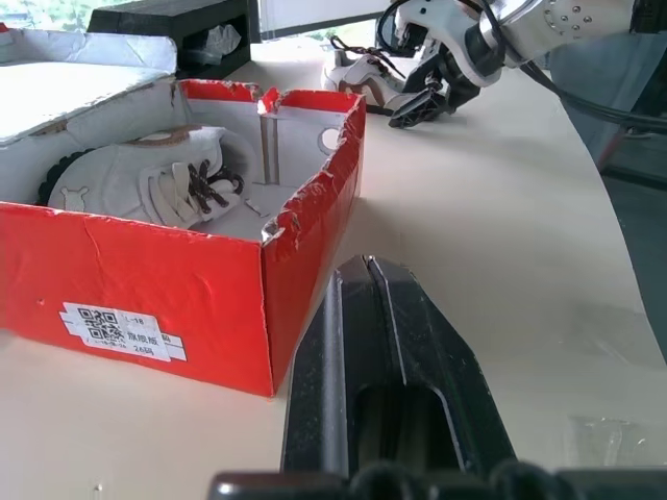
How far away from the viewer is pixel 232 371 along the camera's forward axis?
177 millimetres

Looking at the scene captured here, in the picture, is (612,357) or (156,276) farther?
(612,357)

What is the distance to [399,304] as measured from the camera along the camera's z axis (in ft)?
0.232

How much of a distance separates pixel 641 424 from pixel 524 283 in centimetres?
9.6

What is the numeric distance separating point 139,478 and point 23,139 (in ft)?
0.553

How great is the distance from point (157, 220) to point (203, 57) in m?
0.404

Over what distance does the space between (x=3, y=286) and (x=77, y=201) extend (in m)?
0.051

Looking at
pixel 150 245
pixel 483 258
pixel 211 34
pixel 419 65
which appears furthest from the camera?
pixel 211 34

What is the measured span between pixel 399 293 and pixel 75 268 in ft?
0.487

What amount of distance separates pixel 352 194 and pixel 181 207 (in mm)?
111

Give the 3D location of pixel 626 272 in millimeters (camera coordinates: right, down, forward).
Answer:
(193, 13, 267)

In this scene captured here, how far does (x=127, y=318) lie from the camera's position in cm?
17.5

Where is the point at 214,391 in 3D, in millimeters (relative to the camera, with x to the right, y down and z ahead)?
(-54, 62, 184)

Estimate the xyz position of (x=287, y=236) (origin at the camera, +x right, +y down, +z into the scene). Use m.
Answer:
(-0.018, -0.006, 0.155)

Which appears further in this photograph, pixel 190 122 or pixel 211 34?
pixel 211 34

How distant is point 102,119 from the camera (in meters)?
0.242

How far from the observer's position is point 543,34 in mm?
347

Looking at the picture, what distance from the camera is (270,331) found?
6.27 inches

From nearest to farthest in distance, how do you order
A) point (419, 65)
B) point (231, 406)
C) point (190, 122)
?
1. point (231, 406)
2. point (190, 122)
3. point (419, 65)

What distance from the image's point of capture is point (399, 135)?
17.73 inches

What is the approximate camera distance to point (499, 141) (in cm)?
44.5

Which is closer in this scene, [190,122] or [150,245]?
[150,245]

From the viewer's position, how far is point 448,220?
311mm
